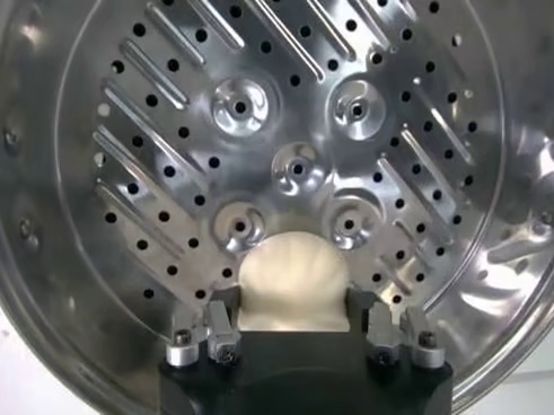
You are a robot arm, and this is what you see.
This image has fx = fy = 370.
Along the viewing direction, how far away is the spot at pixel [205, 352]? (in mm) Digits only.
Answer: 150
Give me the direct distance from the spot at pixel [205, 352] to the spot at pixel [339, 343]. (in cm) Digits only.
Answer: 5.6
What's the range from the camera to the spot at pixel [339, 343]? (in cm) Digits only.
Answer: 15.8
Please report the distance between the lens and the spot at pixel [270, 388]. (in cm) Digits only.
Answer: 13.0
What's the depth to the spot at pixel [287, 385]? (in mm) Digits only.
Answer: 132
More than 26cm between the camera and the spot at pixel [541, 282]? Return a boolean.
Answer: False
